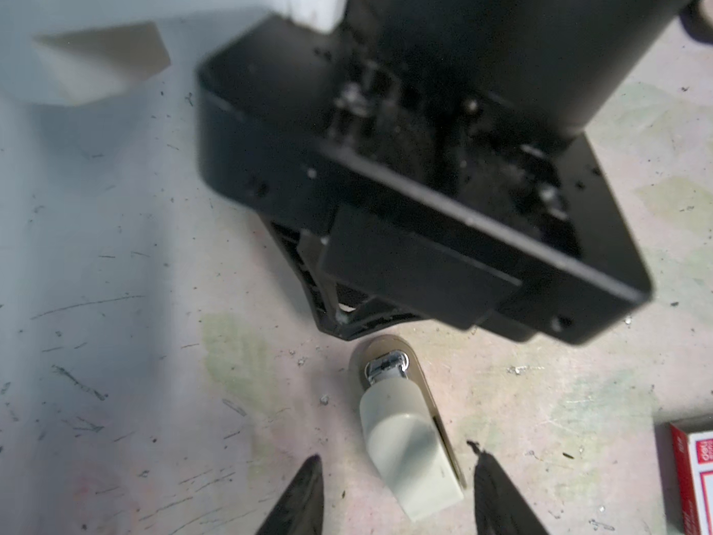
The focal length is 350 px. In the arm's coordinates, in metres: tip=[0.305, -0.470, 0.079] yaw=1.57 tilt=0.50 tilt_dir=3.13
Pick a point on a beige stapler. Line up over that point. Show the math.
Beige stapler: at (410, 459)
Where the gripper would land: (393, 391)
Gap right in the image ≈ 0.006 m
Gap up in the image ≈ -0.008 m
Image right, in the arm's axes = (cos(yaw), sin(yaw)) = (cos(1.57), sin(1.57)) = (0.001, 1.000)
Image up, in the arm's axes = (-sin(yaw), cos(yaw)) = (-1.000, 0.001)
Move = gap right · image right + gap up · image up = 0.006 · (0.001, 1.000) + (-0.008) · (-1.000, 0.001) = (0.008, 0.006) m
Goal = tip + move = (0.305, -0.470) + (0.008, 0.006) = (0.313, -0.464) m
Distance to move = √(0.008² + 0.006²) = 0.010 m
Lined up before moving (within 0.02 m)? 0.010 < 0.02, so yes
